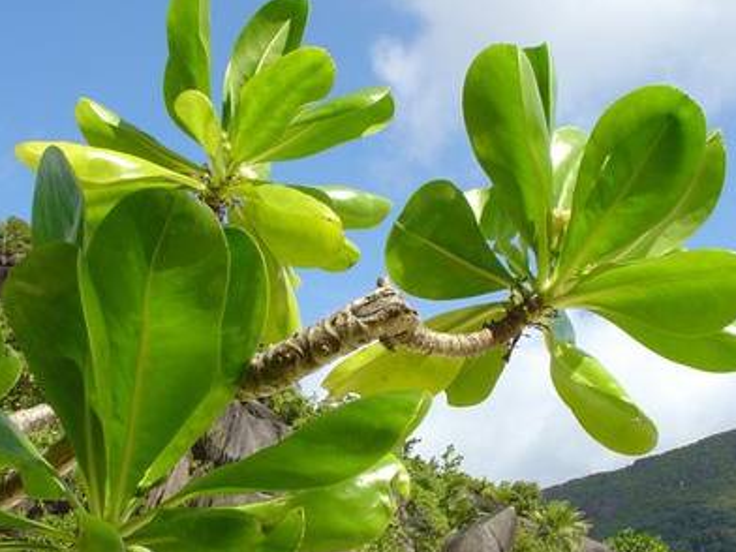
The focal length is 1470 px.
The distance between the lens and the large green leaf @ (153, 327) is 0.681m.
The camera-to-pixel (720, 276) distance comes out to 0.711m.
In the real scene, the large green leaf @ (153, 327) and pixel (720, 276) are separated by 0.275m, point to point.
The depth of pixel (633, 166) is 0.711m.
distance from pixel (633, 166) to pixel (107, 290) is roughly 0.260m
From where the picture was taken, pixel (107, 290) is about 0.680m away.
